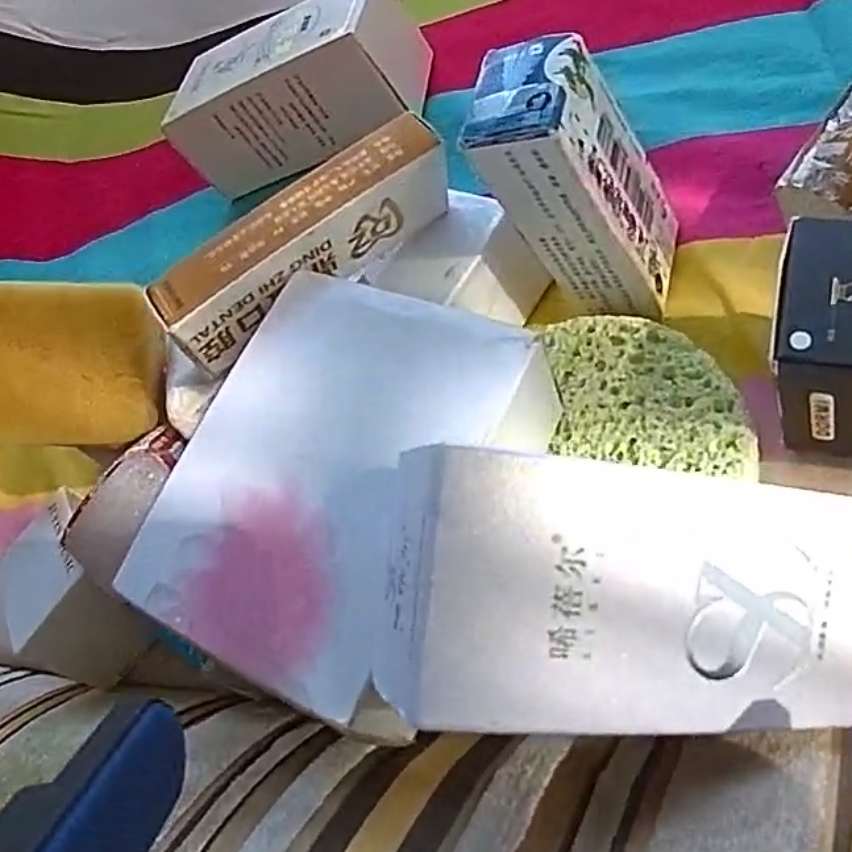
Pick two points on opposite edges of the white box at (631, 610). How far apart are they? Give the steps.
Actual span ~ 4.0 cm
Edges: (617, 734), (647, 469)
Span in pixels = sqrt((647 - 617)**2 + (734 - 469)**2) = 267 px
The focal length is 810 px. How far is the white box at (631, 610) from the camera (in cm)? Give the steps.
Distance from the camera = focal length * actual span / span in pixels = 810 * 4.0 / 267 = 12.1 cm
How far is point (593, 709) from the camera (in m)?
0.117
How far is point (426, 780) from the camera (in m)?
0.148
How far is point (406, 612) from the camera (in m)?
0.119
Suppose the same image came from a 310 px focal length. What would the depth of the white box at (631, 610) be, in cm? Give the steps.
Distance from the camera = focal length * actual span / span in pixels = 310 * 4.0 / 267 = 4.6 cm
